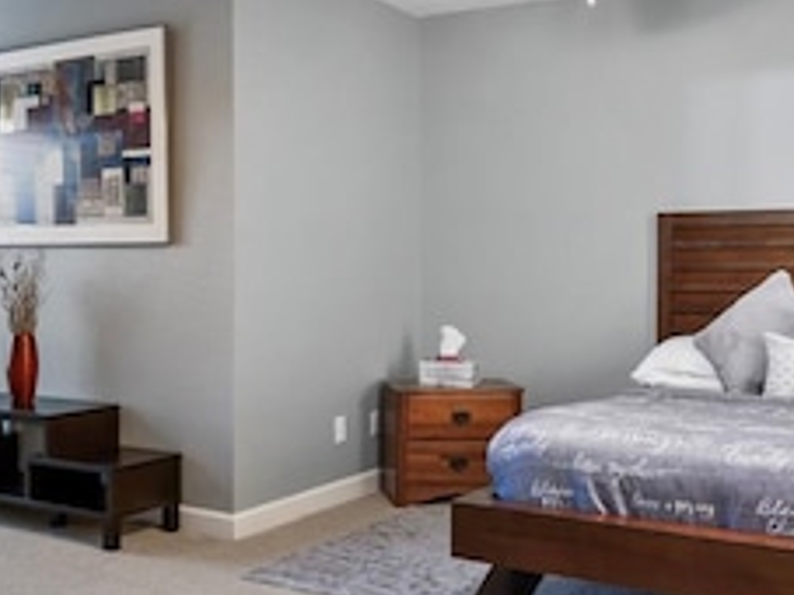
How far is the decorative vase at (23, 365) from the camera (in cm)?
451.6
